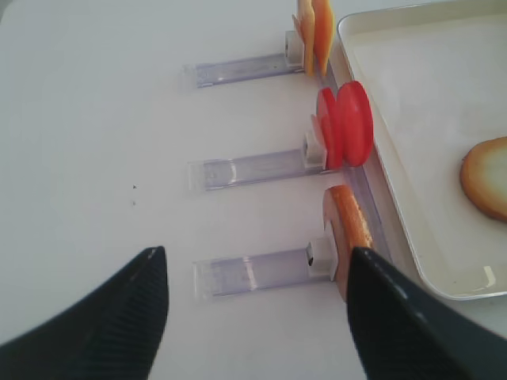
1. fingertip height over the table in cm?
24.6
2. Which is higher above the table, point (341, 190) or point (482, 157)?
point (341, 190)
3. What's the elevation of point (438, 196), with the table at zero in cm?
0.0
